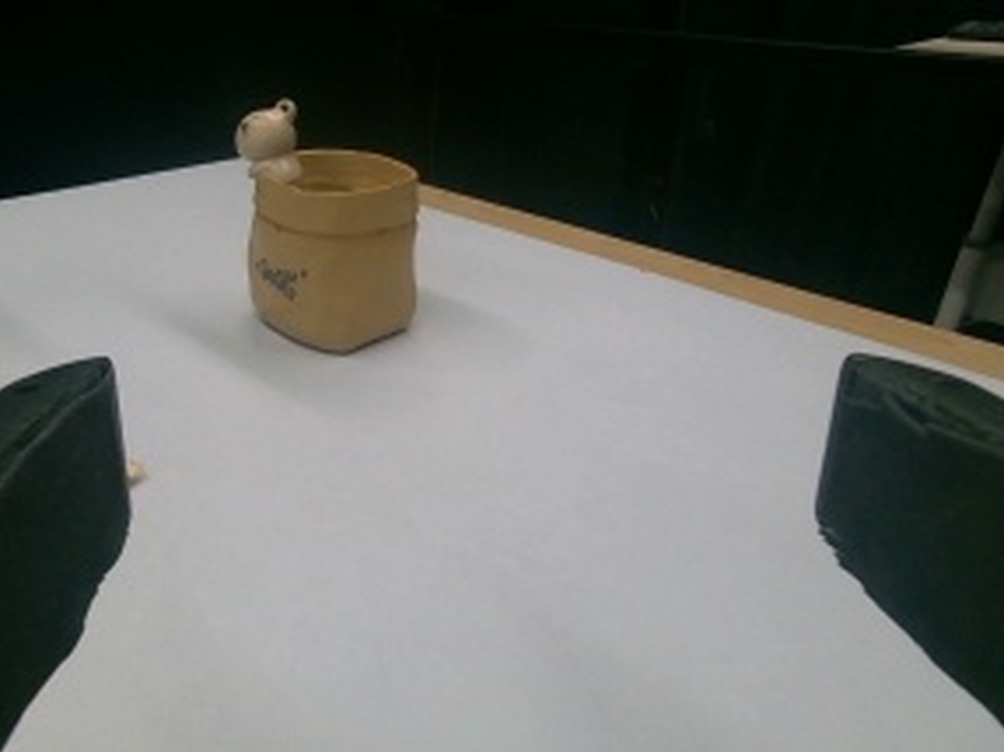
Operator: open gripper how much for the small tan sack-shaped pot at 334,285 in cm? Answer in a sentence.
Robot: I'd put it at 7.6 cm.
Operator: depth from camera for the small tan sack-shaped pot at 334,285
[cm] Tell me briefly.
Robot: Around 33.5 cm.
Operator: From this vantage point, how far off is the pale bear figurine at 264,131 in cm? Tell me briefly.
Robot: Around 33.5 cm.
